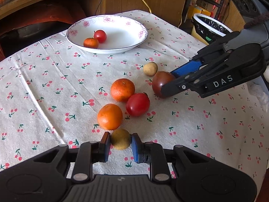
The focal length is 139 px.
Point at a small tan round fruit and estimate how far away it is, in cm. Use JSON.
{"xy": [120, 139], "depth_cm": 13.8}
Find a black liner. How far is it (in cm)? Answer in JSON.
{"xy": [211, 24], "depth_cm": 56.5}
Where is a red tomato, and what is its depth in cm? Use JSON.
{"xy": [100, 35], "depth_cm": 26.2}
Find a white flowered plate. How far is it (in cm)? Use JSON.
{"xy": [123, 35], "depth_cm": 30.2}
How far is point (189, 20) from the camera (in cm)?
76.9
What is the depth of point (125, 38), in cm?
29.6
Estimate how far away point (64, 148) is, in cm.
8.6
